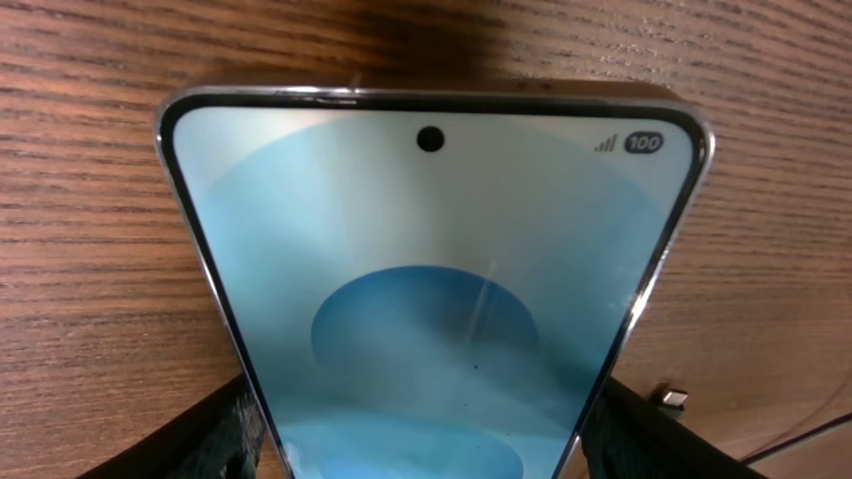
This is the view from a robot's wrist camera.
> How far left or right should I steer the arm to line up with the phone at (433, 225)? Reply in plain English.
The arm's lateral step to align the jaws with the phone at (433, 225) is 0.2 centimeters right.
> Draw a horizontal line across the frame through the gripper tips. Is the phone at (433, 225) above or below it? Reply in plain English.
In the frame, the phone at (433, 225) is above the gripper tips.
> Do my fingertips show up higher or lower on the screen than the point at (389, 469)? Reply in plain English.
The fingertips are higher in the 2D image.
